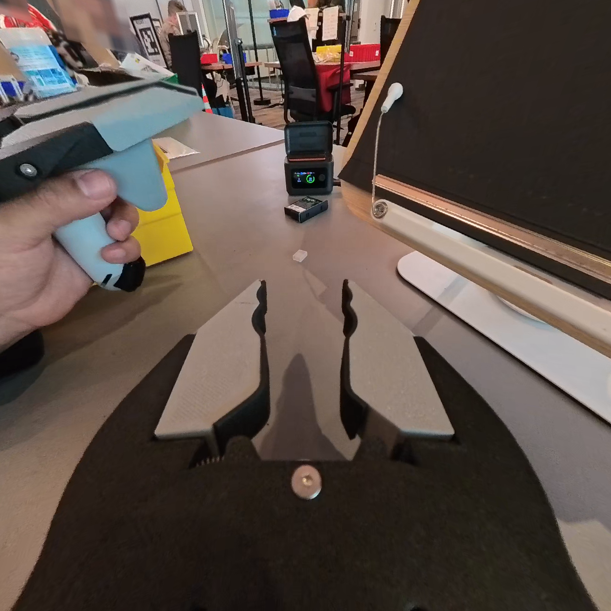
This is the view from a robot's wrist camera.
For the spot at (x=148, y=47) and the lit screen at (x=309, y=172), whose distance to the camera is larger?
the spot at (x=148, y=47)
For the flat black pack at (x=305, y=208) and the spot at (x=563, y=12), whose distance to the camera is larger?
the flat black pack at (x=305, y=208)
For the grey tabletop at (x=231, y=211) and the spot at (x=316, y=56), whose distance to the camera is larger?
the spot at (x=316, y=56)
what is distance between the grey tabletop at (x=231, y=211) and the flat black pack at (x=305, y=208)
roughly 12 centimeters
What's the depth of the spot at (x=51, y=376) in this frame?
roughly 20 centimeters
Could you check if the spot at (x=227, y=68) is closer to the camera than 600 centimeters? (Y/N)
Y
